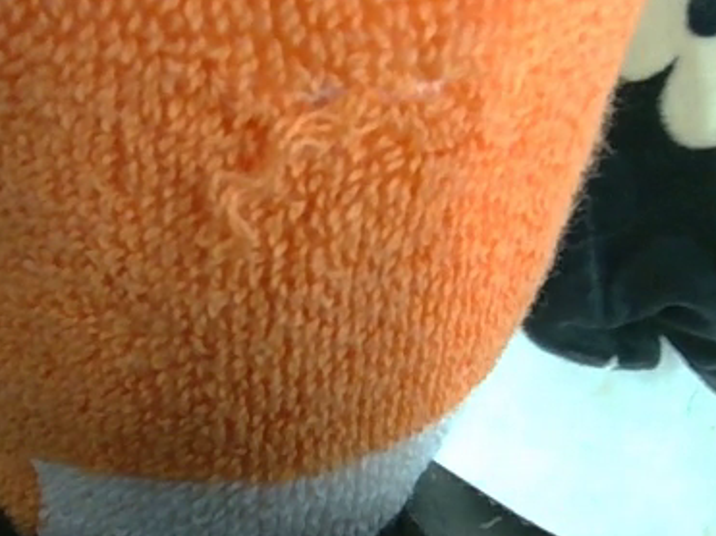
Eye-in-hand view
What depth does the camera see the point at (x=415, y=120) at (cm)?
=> Approx. 6.5 centimeters.
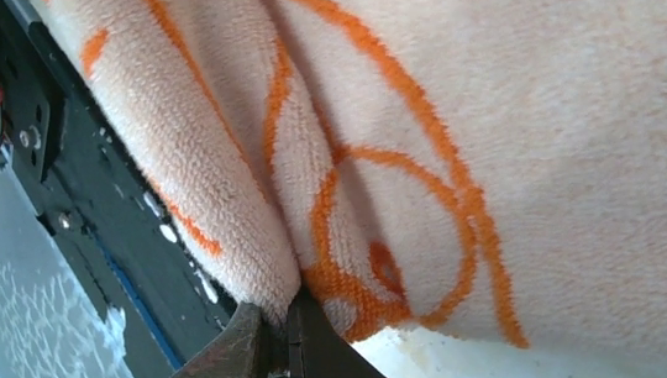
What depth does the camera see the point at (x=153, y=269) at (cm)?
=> Approx. 25.8 centimeters.
